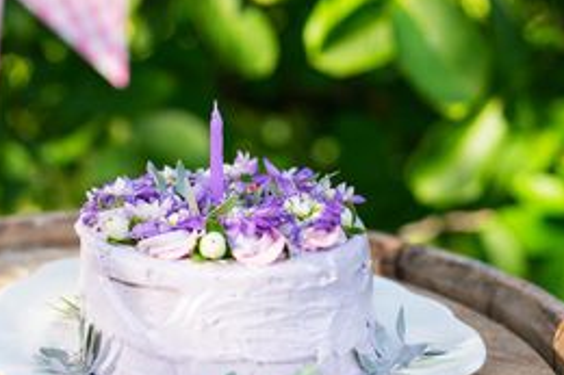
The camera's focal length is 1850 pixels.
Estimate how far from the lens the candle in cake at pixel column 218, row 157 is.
0.983 m
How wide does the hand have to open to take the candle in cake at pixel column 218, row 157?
0.006 m
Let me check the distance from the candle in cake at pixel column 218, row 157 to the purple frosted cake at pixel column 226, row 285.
0.077 m
